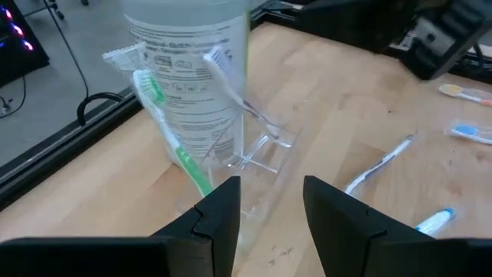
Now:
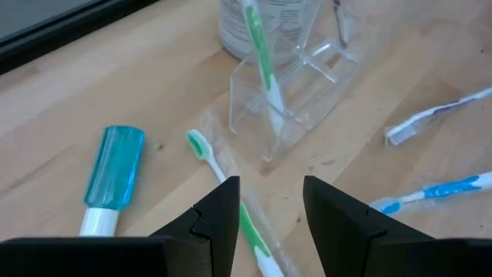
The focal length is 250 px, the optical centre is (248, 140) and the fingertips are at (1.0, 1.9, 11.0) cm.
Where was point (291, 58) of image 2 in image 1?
[234, 160]
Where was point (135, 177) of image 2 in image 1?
out of view
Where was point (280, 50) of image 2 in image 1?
[222, 157]
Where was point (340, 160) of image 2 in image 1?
[297, 246]
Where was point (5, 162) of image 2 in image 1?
out of view
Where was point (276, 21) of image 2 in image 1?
[210, 139]
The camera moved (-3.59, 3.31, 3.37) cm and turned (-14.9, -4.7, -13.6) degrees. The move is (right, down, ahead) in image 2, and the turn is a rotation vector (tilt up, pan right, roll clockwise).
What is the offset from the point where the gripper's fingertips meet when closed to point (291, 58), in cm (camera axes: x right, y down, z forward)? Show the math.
In image 1: (234, 160)
Lens distortion: small
With the camera's turn undone = (234, 160) rotated by (14.9, 4.7, 13.6) degrees = (258, 94)
Shift in y = 94 - 58 = 36 px
Pixels from centre = 94 - 140 = -46 px
Depth = (focal length * move down - pixels from centre * move ahead) / shift = (250 * 3.31 - (-46) * 3.37) / 36 = (827.5 - (-155.02)) / 36 = 982.52 / 36 = 27.3 cm
Right of the camera ≈ 4.8 cm
Down from the camera ≈ -9.1 cm
Offset = (right, down, depth) - fingertips = (4.8, -9.1, 27.3) - (1.0, 1.9, 11.0) = (3.8, -11.0, 16.3) cm
Between the fingers? no
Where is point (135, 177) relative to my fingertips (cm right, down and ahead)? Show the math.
In image 1: out of view, so can't triangulate
Depth ≈ 20.4 cm
Right of the camera = (x - centre x) * depth / focal length = (135 - 248) * 20.4 / 250 = -9.2 cm
Down from the camera = (y - centre y) * depth / focal length = (177 - 140) * 20.4 / 250 = 3.0 cm
Offset = (right, down, depth) - fingertips = (-9.2, 3.0, 20.4) - (1.0, 1.9, 11.0) = (-10.2, 1.1, 9.4) cm
Between the fingers? no
